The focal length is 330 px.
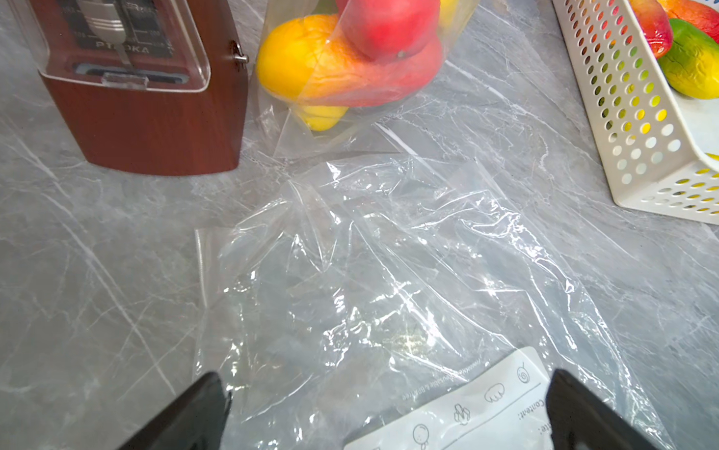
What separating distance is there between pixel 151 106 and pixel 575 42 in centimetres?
43.1

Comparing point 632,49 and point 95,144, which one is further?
point 632,49

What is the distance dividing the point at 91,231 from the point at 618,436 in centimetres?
26.5

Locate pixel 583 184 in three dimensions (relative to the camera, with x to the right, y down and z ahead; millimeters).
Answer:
(214, -36, 293)

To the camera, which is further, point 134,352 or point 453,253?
point 453,253

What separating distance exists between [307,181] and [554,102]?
28.0cm

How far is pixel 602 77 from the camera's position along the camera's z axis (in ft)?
1.021

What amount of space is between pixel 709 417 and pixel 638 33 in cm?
29.4

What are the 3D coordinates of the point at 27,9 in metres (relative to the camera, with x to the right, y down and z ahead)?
(-0.150, -0.093, 0.158)

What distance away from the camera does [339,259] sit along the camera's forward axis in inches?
9.07

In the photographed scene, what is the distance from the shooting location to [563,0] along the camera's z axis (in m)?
0.389

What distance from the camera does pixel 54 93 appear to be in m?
0.186

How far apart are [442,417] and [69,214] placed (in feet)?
0.833

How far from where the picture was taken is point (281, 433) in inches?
7.42

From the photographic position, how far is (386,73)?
184mm

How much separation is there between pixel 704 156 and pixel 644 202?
2.72 inches

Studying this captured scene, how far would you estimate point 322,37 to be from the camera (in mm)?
173

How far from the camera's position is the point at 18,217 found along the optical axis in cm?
21.4

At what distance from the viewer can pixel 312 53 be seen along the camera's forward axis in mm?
174

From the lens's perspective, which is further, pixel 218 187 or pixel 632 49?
pixel 632 49

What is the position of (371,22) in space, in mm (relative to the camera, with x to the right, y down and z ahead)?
(6, -92, 155)

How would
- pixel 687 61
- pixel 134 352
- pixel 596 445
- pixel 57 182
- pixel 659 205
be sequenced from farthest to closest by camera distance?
1. pixel 687 61
2. pixel 659 205
3. pixel 57 182
4. pixel 134 352
5. pixel 596 445

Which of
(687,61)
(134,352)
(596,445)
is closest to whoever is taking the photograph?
(596,445)
